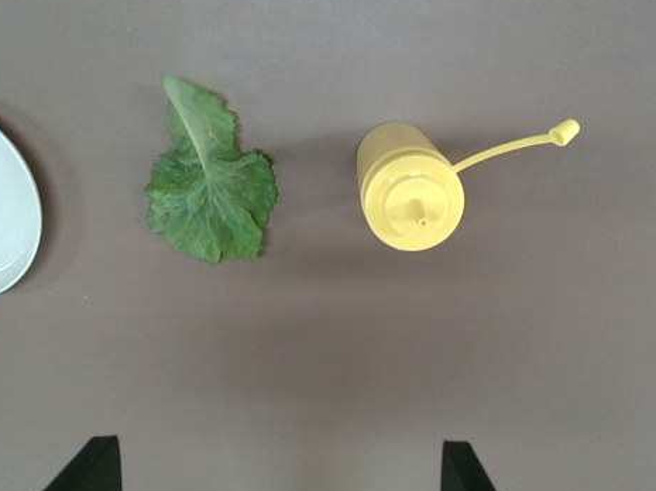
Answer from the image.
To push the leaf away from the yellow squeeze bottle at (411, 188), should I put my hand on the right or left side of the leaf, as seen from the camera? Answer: right
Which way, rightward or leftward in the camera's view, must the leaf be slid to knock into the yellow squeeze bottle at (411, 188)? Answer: rightward
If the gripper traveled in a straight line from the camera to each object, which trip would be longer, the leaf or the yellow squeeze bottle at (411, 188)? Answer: the leaf
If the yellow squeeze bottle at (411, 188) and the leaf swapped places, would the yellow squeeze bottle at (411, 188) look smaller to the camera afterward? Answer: yes
